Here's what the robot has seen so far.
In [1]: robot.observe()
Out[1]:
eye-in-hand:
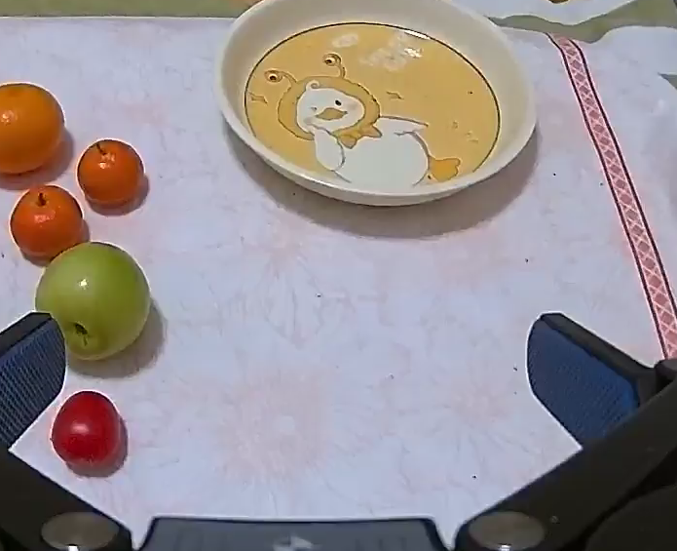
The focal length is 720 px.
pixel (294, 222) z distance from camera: 40cm
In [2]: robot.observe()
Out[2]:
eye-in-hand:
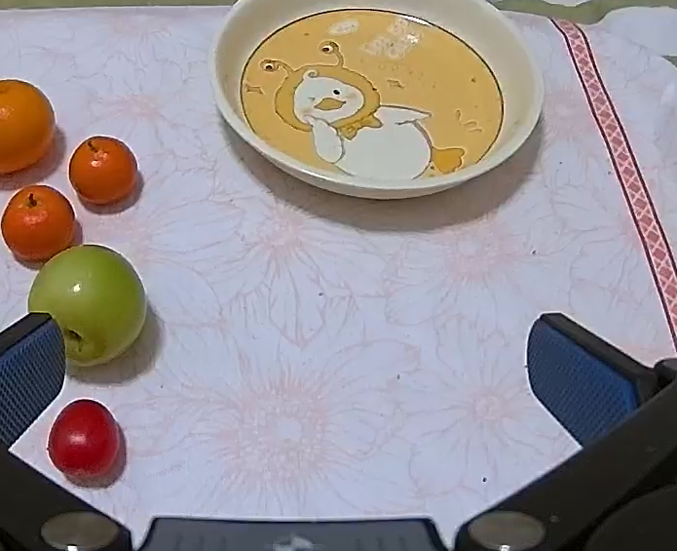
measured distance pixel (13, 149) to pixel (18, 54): 12cm
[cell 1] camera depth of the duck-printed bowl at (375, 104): 45cm
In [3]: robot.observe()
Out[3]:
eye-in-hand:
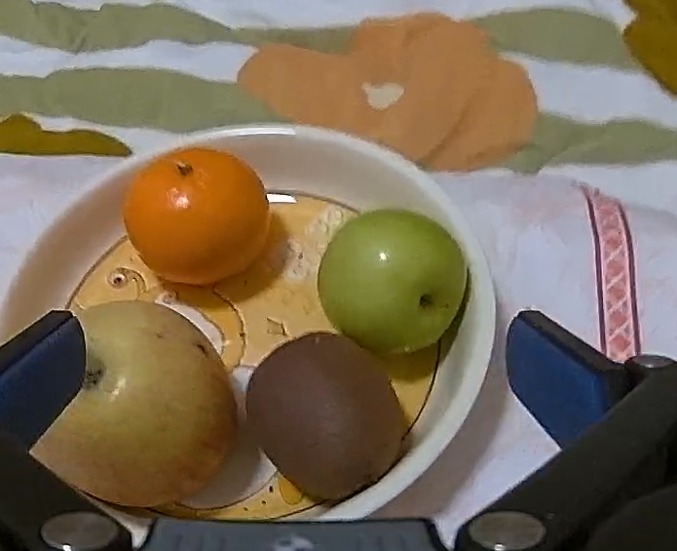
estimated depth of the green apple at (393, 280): 26cm
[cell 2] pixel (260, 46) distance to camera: 45cm
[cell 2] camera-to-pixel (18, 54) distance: 45cm
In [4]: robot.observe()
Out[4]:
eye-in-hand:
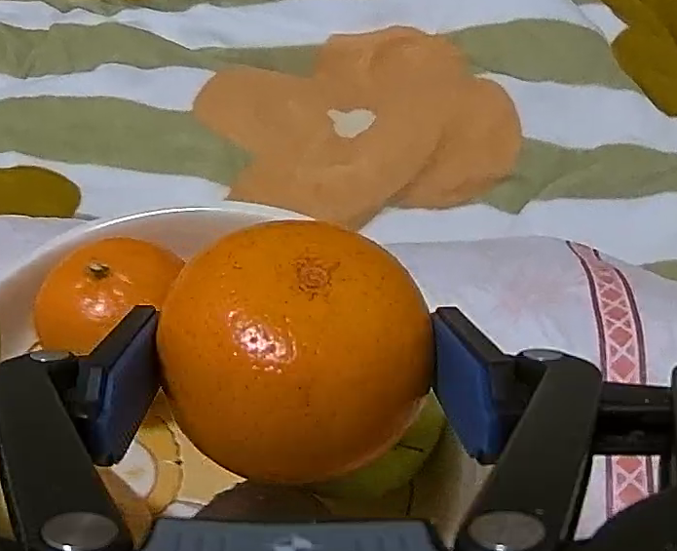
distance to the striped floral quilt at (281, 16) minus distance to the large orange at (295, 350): 57cm
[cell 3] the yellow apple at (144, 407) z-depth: 22cm
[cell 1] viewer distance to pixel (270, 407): 34cm
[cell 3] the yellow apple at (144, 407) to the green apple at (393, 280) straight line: 10cm
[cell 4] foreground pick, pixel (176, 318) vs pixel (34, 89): Pixel (176, 318)
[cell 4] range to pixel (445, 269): 30cm
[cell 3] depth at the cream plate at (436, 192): 30cm
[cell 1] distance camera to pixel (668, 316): 38cm
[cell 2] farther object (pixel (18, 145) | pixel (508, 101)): Pixel (508, 101)
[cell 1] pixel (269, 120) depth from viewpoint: 44cm
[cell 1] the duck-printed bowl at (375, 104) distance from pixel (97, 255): 21cm
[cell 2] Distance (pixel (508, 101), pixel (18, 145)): 29cm
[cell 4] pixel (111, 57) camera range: 70cm
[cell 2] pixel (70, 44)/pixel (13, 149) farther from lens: Pixel (70, 44)
